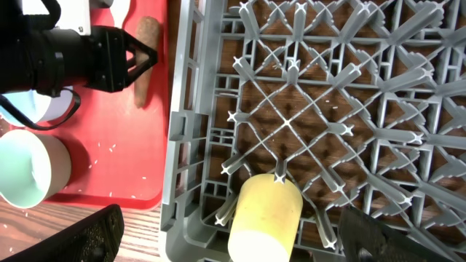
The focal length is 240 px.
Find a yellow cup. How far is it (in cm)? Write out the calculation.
Pixel: (266, 214)
Endpoints: (235, 213), (297, 228)
Span in the image = √((297 − 235)² + (228 − 213)²) = 64 px
True span ≈ 5.7 cm
Depth = focal length × true span ÷ span in the image = 240 × 5.7 ÷ 64 = 21.4 cm
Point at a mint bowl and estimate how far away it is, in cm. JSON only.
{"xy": [26, 171], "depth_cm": 39.4}
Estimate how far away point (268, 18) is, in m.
0.296
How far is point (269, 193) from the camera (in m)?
0.218
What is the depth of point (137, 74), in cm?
28.9
